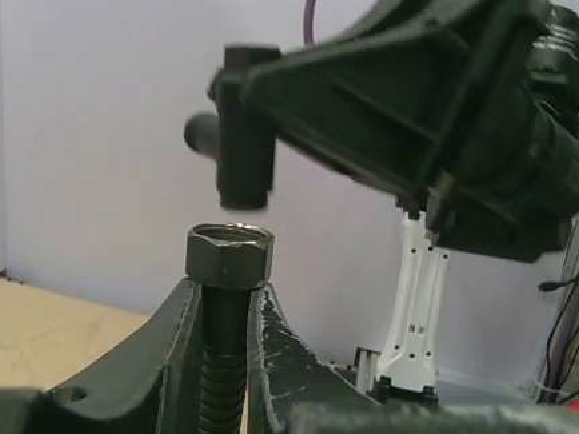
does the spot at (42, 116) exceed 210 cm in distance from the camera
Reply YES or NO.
NO
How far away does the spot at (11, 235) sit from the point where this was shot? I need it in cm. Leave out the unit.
104
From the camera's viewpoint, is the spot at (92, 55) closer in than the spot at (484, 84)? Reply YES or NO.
NO
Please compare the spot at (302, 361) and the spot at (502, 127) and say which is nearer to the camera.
spot at (302, 361)
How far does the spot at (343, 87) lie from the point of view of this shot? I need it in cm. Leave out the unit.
19
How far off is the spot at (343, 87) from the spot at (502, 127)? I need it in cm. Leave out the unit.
8
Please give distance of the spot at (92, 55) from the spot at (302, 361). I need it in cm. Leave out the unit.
93
